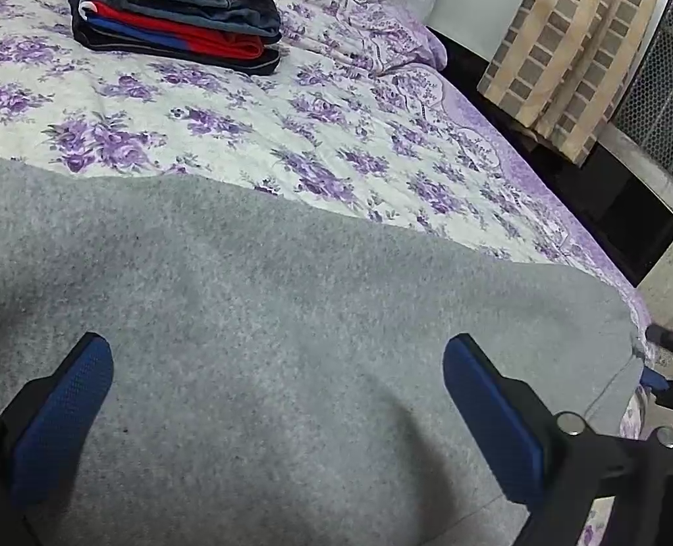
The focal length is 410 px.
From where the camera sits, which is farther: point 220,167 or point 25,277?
point 220,167

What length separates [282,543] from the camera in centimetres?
9.4

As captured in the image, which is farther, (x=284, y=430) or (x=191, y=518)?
(x=284, y=430)

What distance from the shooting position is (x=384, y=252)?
8.23 inches

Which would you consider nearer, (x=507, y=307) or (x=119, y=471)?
(x=119, y=471)

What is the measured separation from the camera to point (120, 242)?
11.9 cm

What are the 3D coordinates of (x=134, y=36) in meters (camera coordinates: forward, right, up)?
(0.324, -0.201, 0.241)

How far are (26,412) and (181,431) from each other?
0.050 meters

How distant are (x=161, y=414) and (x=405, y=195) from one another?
0.992 feet

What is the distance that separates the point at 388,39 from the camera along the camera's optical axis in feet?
2.508

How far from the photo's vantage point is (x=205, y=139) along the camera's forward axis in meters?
0.258

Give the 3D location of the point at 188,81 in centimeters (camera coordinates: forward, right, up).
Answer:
(31.9, -13.1, 17.3)

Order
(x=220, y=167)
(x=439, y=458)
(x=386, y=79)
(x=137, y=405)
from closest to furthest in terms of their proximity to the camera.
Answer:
(x=137, y=405), (x=439, y=458), (x=220, y=167), (x=386, y=79)

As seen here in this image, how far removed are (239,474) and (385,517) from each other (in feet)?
0.169

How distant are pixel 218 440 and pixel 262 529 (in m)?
0.030

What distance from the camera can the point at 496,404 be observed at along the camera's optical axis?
8.7 centimetres

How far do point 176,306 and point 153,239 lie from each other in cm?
2.7

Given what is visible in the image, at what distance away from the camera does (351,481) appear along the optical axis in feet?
0.398

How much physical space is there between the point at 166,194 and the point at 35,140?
109 millimetres

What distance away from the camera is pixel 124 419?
9.7cm

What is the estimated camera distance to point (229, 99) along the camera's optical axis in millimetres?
327

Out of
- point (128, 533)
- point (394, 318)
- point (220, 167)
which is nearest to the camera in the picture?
point (128, 533)

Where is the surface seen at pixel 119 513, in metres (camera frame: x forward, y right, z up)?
(0.078, -0.051, -0.063)
